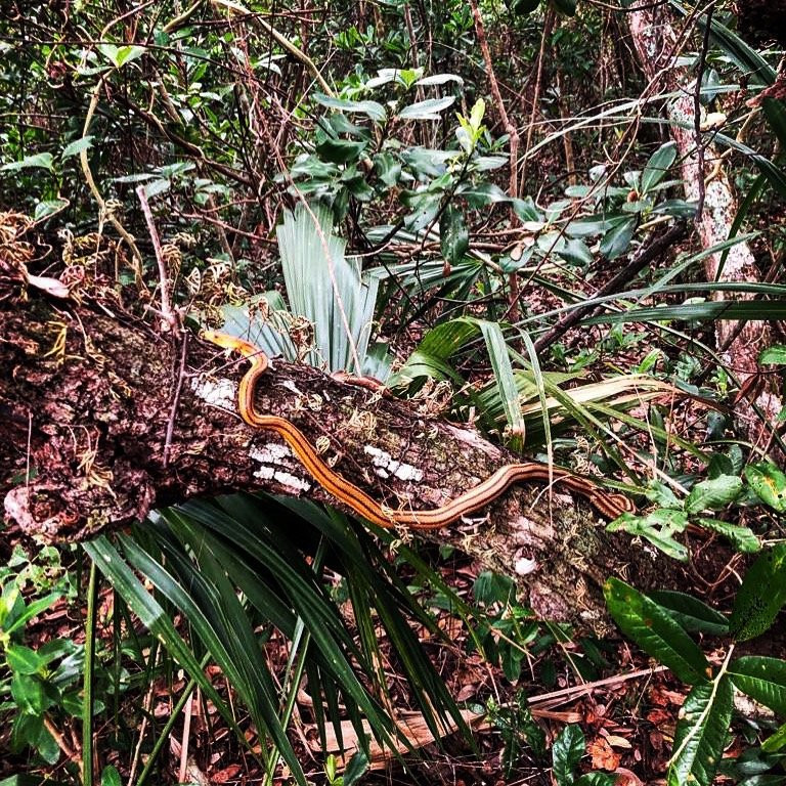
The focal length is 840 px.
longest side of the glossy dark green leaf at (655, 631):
165 millimeters
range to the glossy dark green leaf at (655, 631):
1000 millimeters
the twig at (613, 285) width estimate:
28 millimeters
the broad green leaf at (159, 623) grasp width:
30 millimeters
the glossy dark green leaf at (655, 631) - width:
51 millimeters
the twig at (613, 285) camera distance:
1797 millimeters
